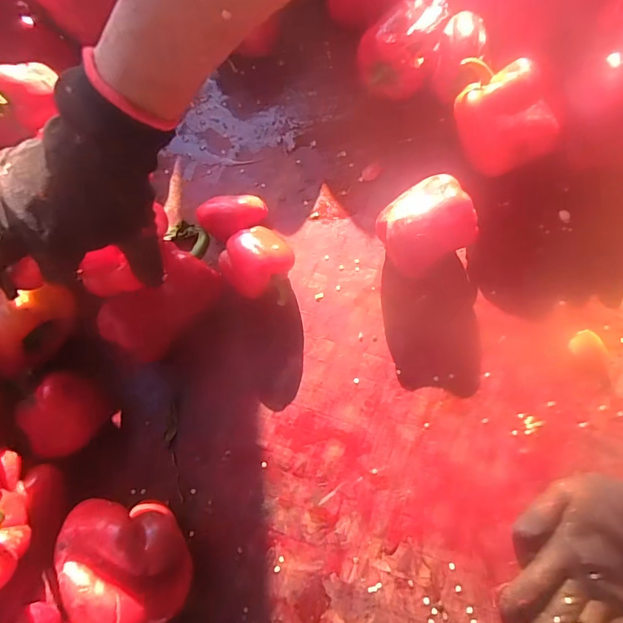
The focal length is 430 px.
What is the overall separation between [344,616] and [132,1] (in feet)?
1.485

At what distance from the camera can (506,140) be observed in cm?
39.9

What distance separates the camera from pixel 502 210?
1.488 feet

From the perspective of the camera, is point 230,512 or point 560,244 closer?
point 230,512

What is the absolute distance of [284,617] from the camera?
0.364 metres

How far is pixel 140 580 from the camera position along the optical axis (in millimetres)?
320

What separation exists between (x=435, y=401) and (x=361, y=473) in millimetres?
96

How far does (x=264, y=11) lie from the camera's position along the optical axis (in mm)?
230

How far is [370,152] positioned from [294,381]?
0.867 ft

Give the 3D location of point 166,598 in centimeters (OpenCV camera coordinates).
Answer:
(-10.9, 21.6, 32.5)

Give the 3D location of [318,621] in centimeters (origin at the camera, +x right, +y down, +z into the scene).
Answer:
(0.7, 26.3, 36.4)

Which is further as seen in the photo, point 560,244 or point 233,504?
point 560,244

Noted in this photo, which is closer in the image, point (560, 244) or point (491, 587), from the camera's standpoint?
point (491, 587)

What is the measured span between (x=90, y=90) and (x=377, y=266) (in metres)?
0.288

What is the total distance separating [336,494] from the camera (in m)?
0.389

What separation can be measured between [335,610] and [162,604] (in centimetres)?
14.3

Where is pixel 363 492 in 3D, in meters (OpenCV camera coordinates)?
(0.048, 0.165, 0.389)

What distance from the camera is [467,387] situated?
16.10 inches

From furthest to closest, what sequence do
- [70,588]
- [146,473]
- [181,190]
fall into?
1. [181,190]
2. [146,473]
3. [70,588]

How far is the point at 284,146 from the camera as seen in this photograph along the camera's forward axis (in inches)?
19.19

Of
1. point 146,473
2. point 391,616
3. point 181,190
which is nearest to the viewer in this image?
point 391,616

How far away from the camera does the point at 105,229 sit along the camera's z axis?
0.907ft

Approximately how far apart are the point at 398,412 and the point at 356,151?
0.931 feet
